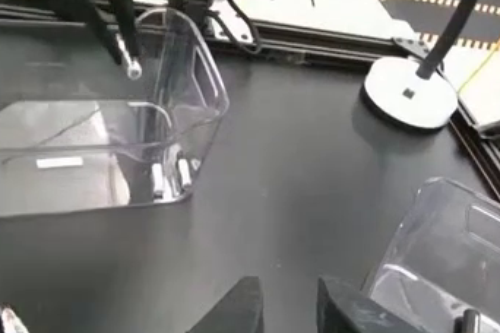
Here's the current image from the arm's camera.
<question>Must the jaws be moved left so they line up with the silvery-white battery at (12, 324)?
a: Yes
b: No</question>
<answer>a</answer>
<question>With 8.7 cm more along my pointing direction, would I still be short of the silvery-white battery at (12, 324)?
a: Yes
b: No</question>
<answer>a</answer>
